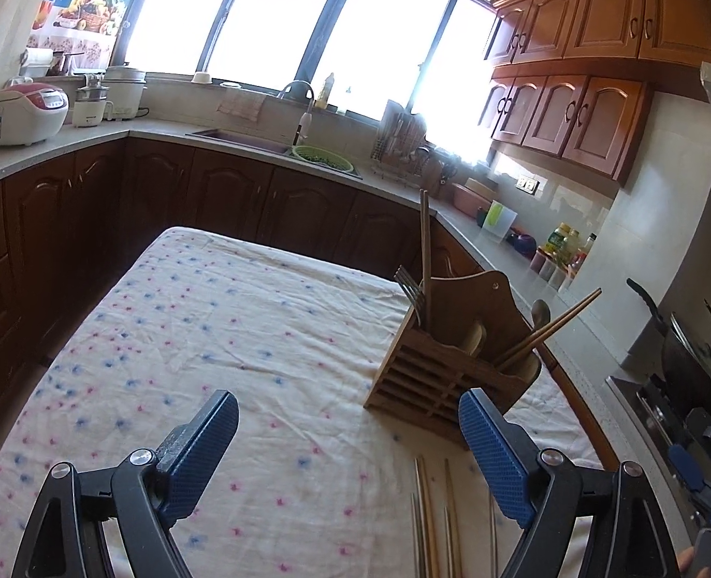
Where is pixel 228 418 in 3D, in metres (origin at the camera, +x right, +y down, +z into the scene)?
(-0.043, 0.044, 0.097)

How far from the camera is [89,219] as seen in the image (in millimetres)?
937

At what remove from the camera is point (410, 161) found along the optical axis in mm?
1560

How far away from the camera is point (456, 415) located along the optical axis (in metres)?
0.310

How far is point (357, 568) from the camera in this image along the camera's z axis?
0.577ft

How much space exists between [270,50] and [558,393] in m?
2.114

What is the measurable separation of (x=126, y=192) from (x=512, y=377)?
154.5 centimetres

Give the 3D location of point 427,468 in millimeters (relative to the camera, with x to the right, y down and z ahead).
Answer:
(76, 184, 286)

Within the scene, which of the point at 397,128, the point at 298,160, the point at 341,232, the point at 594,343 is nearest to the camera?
the point at 594,343

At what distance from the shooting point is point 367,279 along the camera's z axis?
1.954 feet

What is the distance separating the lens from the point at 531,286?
884 mm

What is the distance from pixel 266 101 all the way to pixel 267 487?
1783 millimetres

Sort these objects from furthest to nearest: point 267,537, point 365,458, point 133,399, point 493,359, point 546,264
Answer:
point 546,264 > point 493,359 > point 365,458 > point 133,399 > point 267,537

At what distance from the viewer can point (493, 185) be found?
1853mm

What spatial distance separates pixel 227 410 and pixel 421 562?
0.233 meters

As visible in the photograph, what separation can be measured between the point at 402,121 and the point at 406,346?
148.0 centimetres

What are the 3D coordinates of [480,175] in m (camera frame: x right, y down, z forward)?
(0.800, -0.728, 1.845)

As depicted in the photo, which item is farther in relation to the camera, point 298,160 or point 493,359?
point 298,160

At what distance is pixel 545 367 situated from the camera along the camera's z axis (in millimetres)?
580

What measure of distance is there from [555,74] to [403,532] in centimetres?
165.9

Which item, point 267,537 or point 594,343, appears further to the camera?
point 594,343

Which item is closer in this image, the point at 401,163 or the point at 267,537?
the point at 267,537

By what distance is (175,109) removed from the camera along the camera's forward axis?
141.8 centimetres
